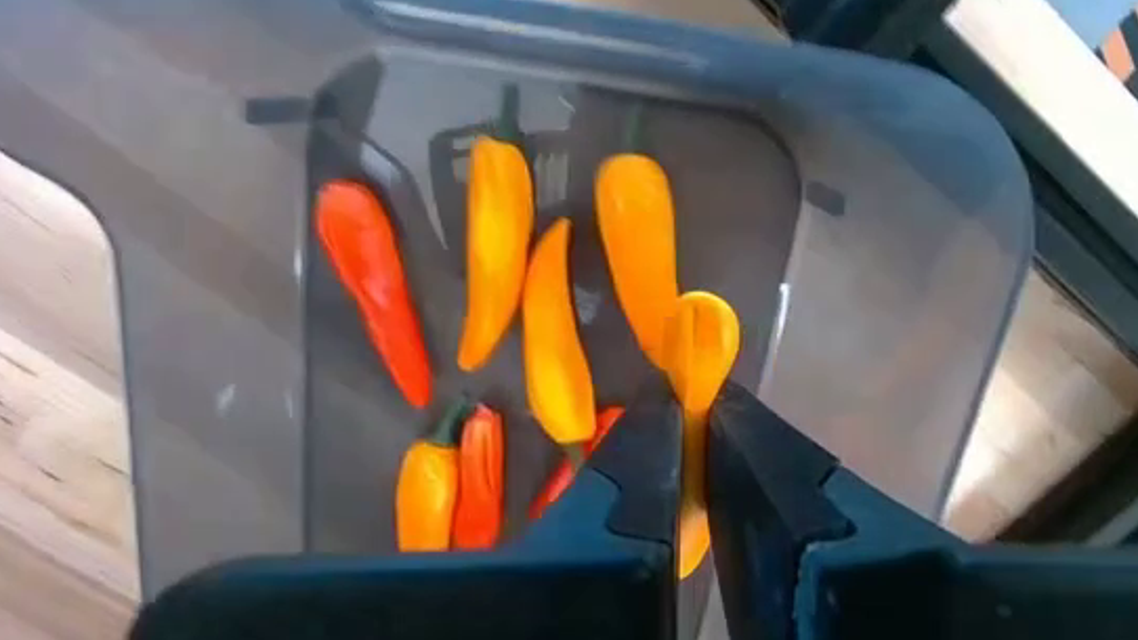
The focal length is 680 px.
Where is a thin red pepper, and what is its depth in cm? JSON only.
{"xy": [357, 238], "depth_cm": 15.9}
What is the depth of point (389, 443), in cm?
18.8
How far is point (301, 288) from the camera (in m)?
0.175
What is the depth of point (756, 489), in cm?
7.2
